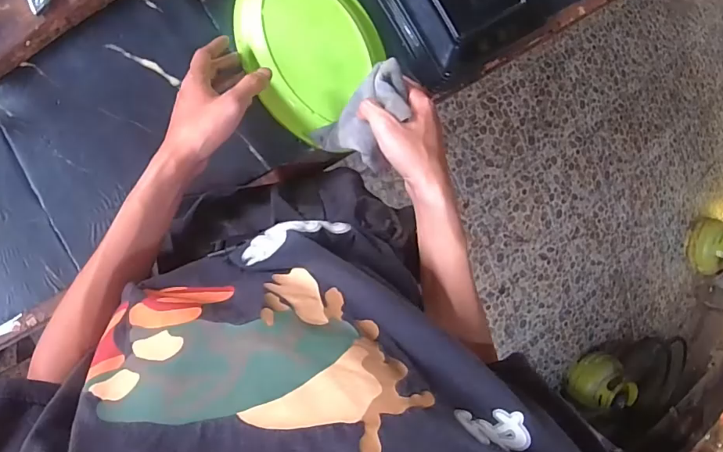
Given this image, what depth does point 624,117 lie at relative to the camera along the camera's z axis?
1641mm

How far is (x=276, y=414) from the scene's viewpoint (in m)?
0.227

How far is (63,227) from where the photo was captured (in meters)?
0.496

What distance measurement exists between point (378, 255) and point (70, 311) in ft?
0.861

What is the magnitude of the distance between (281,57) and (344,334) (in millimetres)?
346

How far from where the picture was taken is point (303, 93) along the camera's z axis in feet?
1.713

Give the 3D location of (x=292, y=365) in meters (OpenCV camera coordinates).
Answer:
(-0.035, 0.077, 0.255)

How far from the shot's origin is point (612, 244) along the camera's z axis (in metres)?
1.733

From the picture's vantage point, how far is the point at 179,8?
49.8 centimetres

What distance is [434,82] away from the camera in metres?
0.587

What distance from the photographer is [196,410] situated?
23.1 centimetres

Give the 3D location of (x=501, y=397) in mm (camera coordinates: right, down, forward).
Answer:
(88, 100, 267)

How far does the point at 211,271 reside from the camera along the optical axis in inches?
14.71

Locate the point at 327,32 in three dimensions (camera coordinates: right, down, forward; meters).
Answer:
(-0.030, -0.216, 0.510)
